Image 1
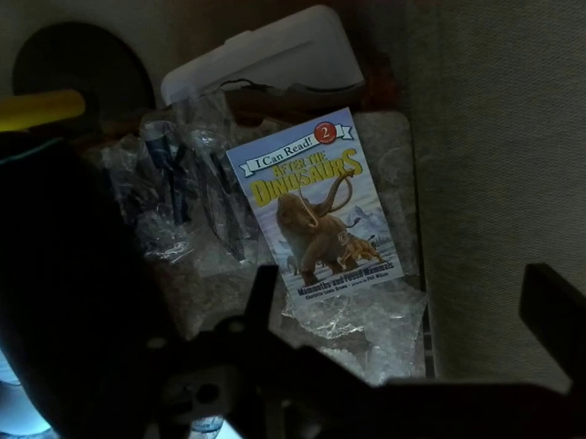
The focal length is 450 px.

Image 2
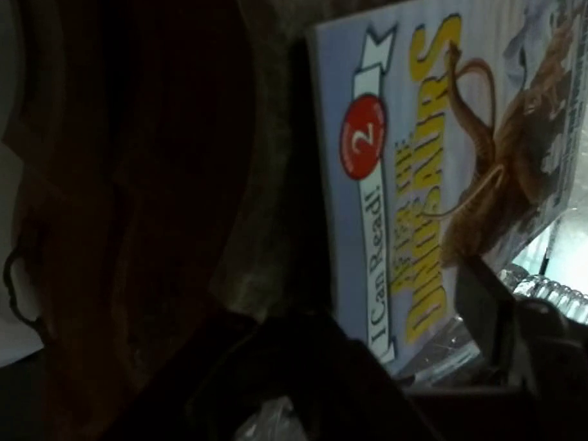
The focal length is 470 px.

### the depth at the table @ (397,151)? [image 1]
21.2 in

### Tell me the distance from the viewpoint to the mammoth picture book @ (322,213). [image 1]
22.3 in

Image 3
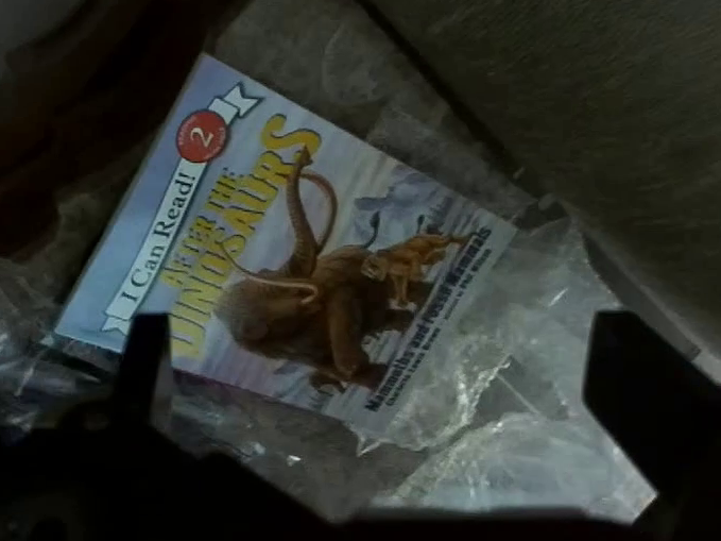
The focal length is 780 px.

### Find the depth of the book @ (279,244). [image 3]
16.1 in

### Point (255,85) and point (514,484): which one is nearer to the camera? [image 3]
point (255,85)

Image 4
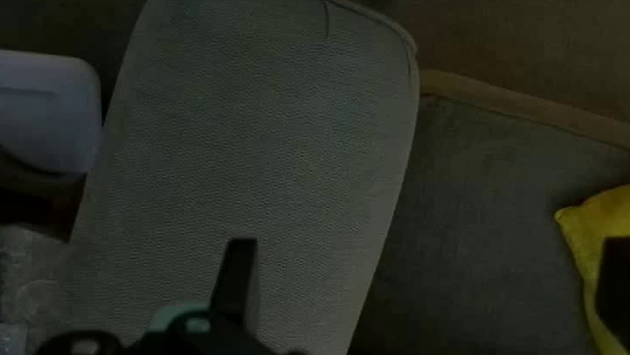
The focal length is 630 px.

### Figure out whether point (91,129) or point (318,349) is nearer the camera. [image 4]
point (318,349)

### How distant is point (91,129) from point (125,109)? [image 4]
21.0 in

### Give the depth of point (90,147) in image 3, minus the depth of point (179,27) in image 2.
8.6 in

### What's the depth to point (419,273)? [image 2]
8.3 in

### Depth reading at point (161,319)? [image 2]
10.0 in

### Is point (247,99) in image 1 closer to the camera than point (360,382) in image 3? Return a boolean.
false

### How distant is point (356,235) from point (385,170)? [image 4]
2.4 in

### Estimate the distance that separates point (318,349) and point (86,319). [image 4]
7.8 in

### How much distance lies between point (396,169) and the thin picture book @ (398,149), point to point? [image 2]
0.3 in

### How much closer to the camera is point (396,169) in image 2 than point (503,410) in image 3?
14.9 in

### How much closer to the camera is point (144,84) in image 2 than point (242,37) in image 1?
26.1 in

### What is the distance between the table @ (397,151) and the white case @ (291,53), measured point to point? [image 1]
17.9 in

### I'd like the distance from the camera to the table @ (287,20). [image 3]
14.6 in

